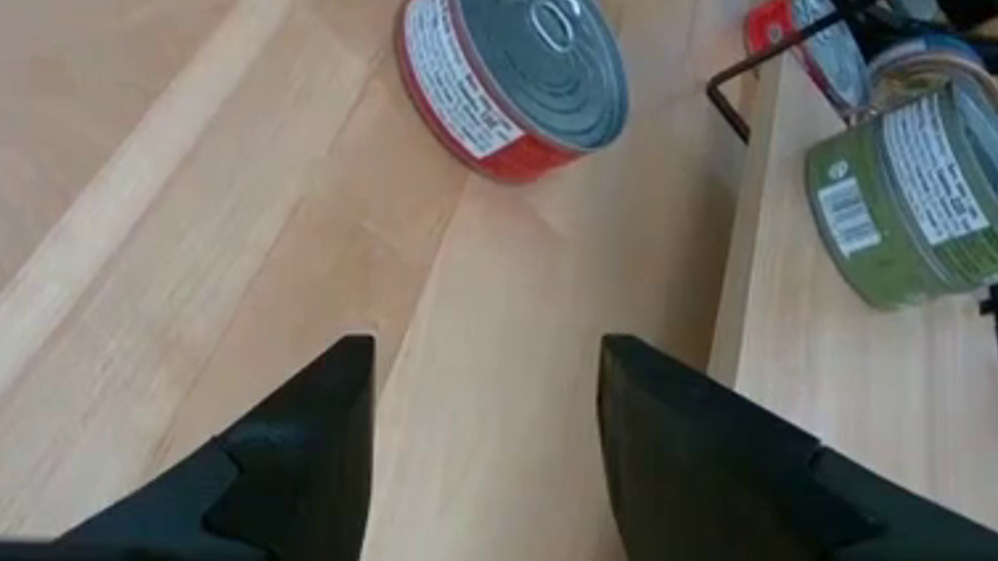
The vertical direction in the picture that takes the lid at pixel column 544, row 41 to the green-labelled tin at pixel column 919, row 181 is down.
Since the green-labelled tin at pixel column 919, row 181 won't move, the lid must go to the right in the image to meet it.
